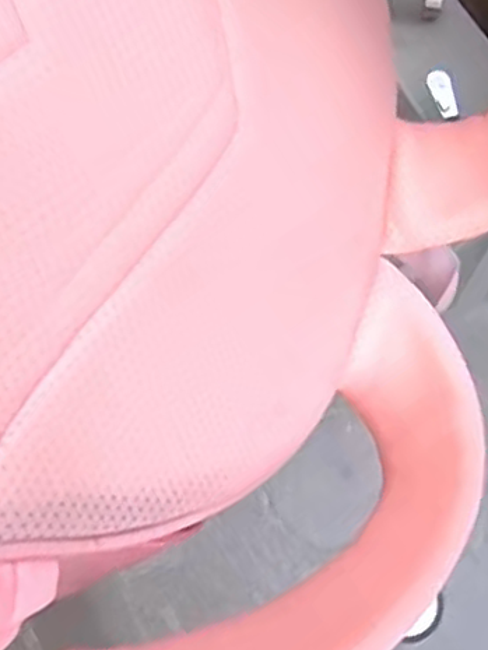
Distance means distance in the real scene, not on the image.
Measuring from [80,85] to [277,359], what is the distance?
0.146 m

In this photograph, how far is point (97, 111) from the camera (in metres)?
0.246

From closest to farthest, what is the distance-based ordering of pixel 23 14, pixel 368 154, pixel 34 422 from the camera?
1. pixel 23 14
2. pixel 34 422
3. pixel 368 154

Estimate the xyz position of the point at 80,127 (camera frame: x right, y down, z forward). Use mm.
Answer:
(-50, -60, 243)

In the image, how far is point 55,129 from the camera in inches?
9.33

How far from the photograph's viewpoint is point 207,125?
27.7 cm

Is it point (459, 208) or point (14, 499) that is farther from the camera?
point (459, 208)

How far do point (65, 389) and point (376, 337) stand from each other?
0.178 metres

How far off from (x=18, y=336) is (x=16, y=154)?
2.11 inches

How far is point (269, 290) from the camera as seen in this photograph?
0.330 metres

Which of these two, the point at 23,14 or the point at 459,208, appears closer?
the point at 23,14

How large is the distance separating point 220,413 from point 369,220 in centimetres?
12.3

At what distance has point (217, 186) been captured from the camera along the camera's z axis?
0.289 m

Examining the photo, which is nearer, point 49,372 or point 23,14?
point 23,14

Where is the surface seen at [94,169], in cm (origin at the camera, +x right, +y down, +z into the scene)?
(-4.7, -4.9, 25.0)

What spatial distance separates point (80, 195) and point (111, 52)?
0.151 feet

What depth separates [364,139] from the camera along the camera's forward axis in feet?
1.178

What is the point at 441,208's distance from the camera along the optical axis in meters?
0.377

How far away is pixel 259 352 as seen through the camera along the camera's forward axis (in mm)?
329

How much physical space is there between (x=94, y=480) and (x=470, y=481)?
0.546ft

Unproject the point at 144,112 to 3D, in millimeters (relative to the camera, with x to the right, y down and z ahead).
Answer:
(-33, -69, 258)

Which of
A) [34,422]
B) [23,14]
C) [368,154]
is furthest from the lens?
[368,154]

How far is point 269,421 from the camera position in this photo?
33.5 centimetres
